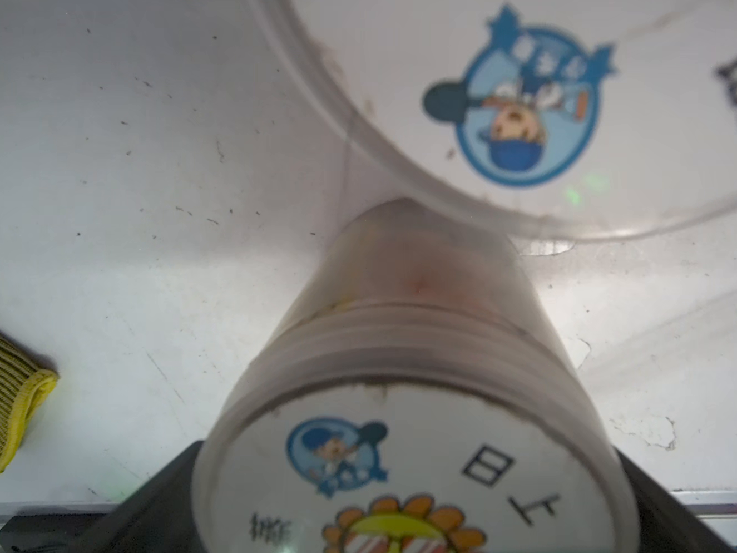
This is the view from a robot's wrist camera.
Point column 639, row 293 and point column 261, row 493: which is further from the camera?
A: point column 639, row 293 B: point column 261, row 493

A: point column 639, row 293

Camera-to-point column 633, row 388 range?
A: 39 mm B: 150 mm C: 76 mm

B: 150 mm

Quick check: how far is point column 206, row 225 from point column 633, row 388?
A: 184 mm B: 47 mm C: 93 mm

A: 184 mm

How far does the camera sit from point column 59, row 7?
A: 127 mm B: 59 mm

A: 127 mm

Tell me the distance from the viewpoint to point column 195, row 371.
A: 633 mm B: 343 mm C: 186 mm D: 101 mm

C: 186 mm

